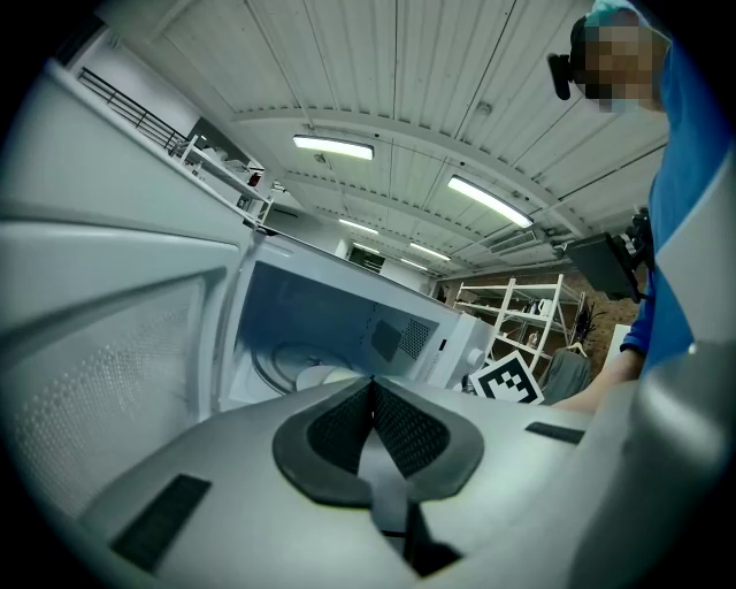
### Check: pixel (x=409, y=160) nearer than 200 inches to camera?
yes

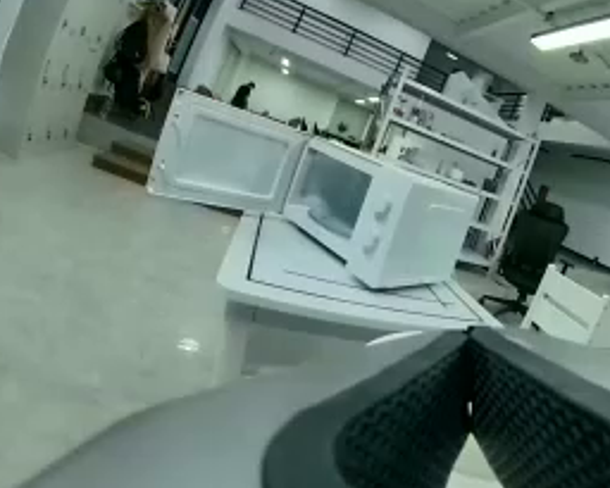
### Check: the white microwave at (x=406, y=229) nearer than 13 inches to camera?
no

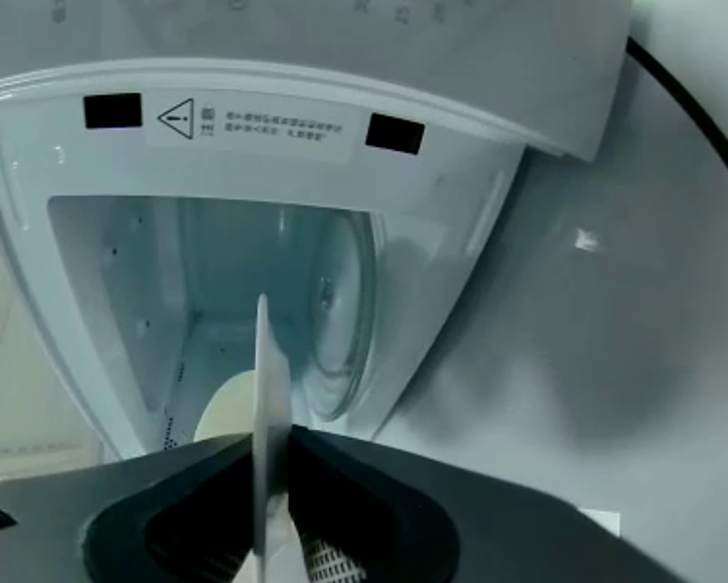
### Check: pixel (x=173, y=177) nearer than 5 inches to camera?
yes

